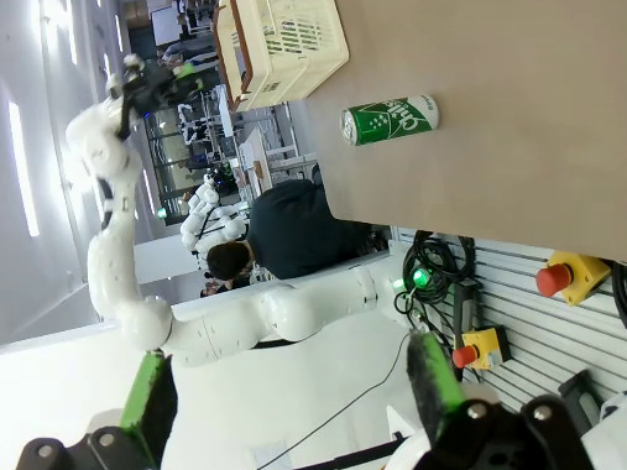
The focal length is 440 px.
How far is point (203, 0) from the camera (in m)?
5.647
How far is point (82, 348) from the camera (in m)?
1.939
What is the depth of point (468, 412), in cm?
9.6
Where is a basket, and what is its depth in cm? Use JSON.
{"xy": [278, 32], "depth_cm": 78.4}
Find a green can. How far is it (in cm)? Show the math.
Pixel: (369, 123)
Edge pixels: (386, 100), (393, 138)
Size in the image = sqrt((393 - 386)^2 + (138 - 100)^2) = 39 px
True size: about 5.3 cm
Distance = focal length * true size / size in the image = 440 * 5.3 / 39 = 59.8 cm
